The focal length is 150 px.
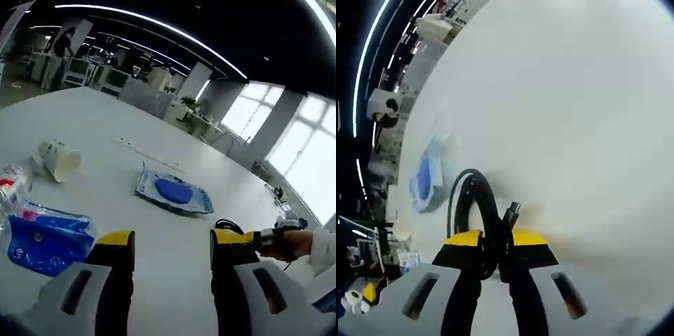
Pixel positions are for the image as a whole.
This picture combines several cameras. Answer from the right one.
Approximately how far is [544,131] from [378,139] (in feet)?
17.987

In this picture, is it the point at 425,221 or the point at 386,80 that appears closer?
the point at 425,221

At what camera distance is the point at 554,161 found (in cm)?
11.0

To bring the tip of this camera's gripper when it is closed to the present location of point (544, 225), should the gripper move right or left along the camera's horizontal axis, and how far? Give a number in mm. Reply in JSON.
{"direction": "right", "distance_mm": 32}

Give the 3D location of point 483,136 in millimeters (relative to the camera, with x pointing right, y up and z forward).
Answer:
(-27, 39, 177)

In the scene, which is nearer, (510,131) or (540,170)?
(540,170)

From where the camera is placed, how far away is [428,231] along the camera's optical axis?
0.272 meters

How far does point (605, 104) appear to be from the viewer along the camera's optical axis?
83 mm

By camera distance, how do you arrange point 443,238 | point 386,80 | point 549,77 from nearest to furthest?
1. point 549,77
2. point 443,238
3. point 386,80

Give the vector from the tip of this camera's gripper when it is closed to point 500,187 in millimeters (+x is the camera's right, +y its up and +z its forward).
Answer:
(-4, 33, 15)

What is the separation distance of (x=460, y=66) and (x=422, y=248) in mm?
492

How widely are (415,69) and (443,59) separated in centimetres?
49.8

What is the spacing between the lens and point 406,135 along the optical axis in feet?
2.589

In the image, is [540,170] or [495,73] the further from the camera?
[495,73]

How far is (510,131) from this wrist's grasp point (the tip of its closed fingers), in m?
0.090

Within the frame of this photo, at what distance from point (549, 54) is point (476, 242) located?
0.187 metres

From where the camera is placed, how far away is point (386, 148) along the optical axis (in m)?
3.821

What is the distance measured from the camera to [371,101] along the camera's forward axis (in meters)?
2.855

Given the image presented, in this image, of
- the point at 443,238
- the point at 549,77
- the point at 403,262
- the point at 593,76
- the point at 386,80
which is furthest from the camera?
the point at 386,80

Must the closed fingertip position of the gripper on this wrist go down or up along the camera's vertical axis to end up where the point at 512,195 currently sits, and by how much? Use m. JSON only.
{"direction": "up", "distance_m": 0.026}

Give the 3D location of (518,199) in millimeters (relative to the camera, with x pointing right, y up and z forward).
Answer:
(11, -27, 129)

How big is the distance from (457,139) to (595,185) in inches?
8.05

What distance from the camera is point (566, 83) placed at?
0.107m

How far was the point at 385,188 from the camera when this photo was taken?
162.36 inches

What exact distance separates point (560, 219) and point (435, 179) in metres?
0.173

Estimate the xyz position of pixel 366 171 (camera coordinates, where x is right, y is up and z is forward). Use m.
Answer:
(-4.973, -0.192, 3.581)

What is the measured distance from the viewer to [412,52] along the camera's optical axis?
6.046 feet
